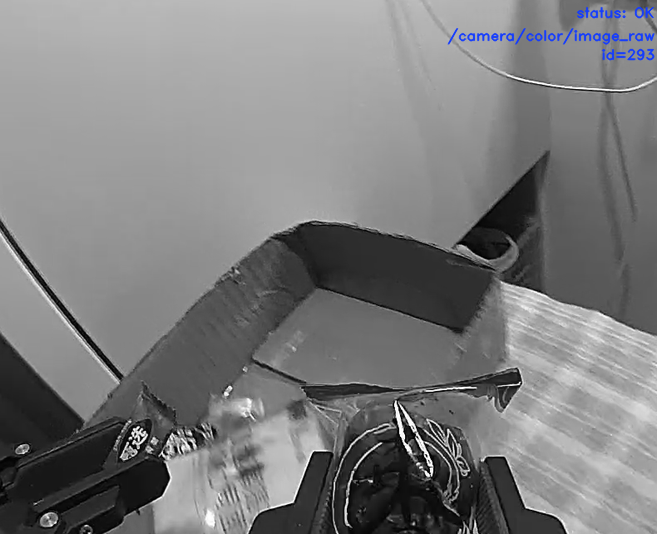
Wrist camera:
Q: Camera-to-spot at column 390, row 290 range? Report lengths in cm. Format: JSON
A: {"value_cm": 34.2}
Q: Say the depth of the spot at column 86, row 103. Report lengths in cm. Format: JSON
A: {"value_cm": 27.8}
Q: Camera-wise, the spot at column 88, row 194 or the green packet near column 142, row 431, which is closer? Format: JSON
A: {"value": "green packet near column 142, row 431"}
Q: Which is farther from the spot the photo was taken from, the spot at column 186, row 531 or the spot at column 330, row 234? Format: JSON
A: {"value": "spot at column 330, row 234"}
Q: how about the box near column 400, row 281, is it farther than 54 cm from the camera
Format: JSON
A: {"value": false}
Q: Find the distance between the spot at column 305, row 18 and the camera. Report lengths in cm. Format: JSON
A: {"value_cm": 36.7}
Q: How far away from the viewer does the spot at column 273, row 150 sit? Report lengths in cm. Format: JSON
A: {"value_cm": 38.8}
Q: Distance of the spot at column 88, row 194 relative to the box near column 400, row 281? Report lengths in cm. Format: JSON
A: {"value_cm": 20.9}
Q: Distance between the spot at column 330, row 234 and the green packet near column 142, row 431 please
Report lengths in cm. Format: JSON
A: {"value_cm": 20.2}
